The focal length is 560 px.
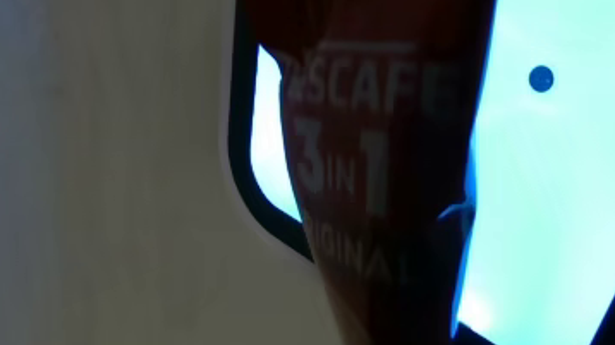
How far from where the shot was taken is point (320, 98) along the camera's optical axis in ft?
0.230

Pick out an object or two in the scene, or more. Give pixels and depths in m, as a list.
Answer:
- red sachet (378, 211): 0.067 m

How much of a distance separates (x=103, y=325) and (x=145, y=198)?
4.8 centimetres

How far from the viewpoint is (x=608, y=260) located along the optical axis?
7.1 centimetres

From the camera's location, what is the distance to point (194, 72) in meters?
0.164

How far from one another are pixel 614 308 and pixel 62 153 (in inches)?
5.46

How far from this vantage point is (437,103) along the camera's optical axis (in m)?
0.064

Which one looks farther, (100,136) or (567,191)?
(100,136)

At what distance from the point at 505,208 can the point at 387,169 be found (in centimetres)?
2.8

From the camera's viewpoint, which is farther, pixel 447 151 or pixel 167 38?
pixel 167 38

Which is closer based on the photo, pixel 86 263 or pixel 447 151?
pixel 447 151

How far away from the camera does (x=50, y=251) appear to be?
6.69 inches

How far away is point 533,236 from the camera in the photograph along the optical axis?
0.080m

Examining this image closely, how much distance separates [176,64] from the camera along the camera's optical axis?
16.0 cm

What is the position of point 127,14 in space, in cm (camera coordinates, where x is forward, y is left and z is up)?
(14.9, 4.3, 3.9)

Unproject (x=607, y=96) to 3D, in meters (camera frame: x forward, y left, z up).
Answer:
(0.069, -0.039, 0.010)

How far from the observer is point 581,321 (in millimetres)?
75
